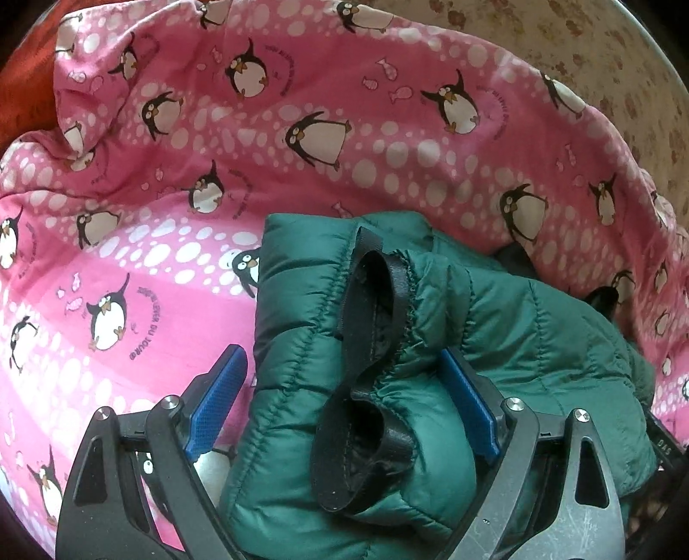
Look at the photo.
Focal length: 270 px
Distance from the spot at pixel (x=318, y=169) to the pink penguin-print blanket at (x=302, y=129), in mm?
38 millimetres
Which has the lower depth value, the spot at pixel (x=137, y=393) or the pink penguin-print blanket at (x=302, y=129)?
the spot at pixel (x=137, y=393)
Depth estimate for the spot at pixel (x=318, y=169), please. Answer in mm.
200 millimetres
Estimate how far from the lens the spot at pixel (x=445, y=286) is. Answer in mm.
102 millimetres
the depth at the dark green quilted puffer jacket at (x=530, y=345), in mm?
104 millimetres
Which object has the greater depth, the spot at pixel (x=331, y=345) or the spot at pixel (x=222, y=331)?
the spot at pixel (x=222, y=331)
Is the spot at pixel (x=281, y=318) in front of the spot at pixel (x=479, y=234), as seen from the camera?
yep
